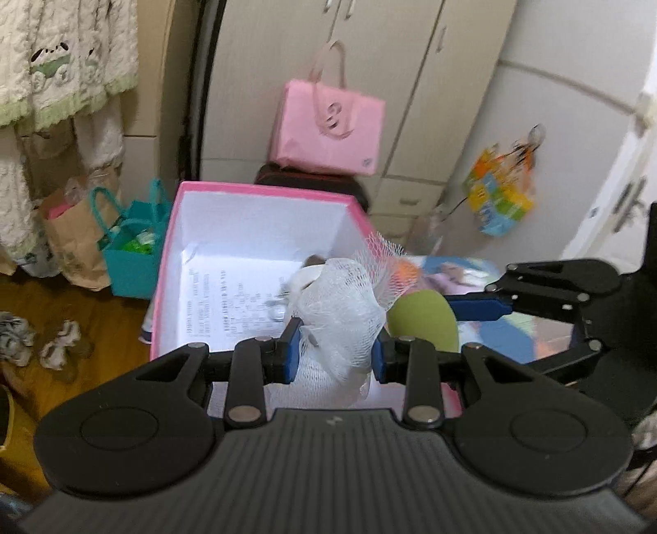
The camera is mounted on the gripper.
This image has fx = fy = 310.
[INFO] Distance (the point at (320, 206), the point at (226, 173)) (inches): 29.3
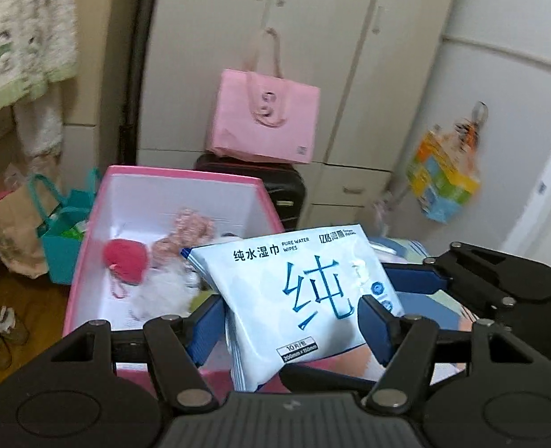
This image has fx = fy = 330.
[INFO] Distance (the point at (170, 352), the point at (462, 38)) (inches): 54.8
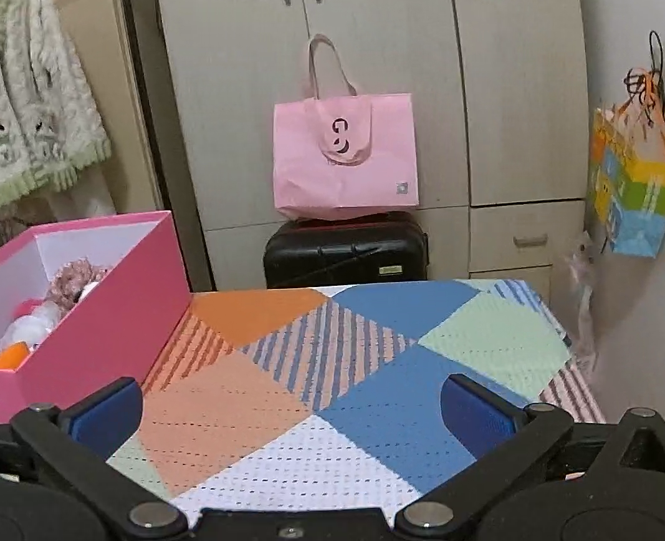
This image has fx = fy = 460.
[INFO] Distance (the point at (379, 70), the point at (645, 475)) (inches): 42.9
